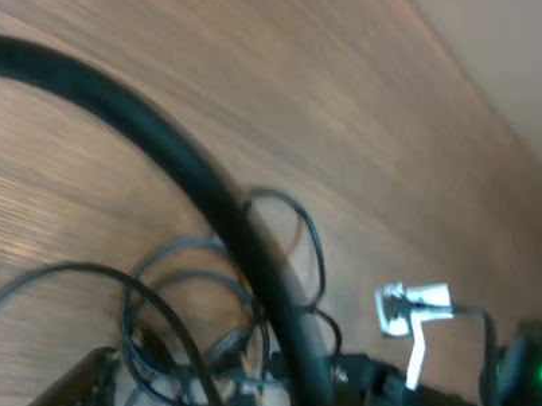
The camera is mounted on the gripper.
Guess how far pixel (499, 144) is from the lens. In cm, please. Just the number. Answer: 68.2
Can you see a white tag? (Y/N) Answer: Y.
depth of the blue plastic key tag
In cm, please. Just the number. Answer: Blue plastic key tag not visible.
